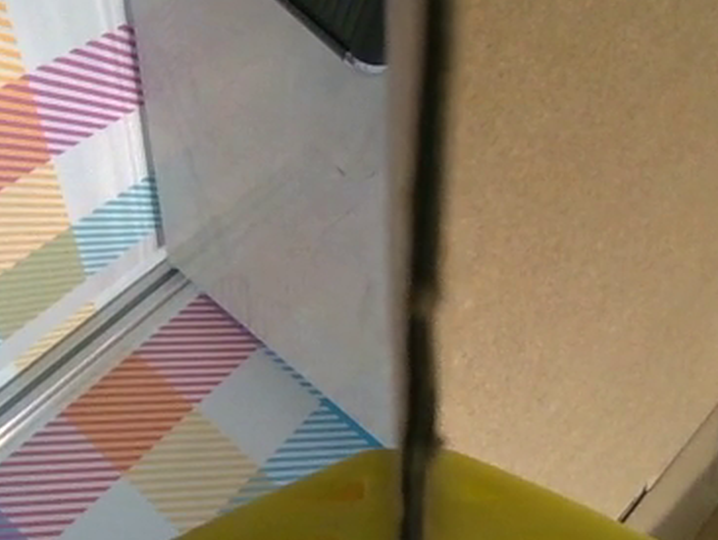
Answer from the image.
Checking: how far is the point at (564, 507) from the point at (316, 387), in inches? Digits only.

26.0

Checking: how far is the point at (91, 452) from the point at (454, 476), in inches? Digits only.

28.1

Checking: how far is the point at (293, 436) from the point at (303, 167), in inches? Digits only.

13.9

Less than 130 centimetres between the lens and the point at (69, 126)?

yes

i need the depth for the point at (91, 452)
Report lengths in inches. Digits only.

28.9

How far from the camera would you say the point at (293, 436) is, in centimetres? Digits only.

76.6

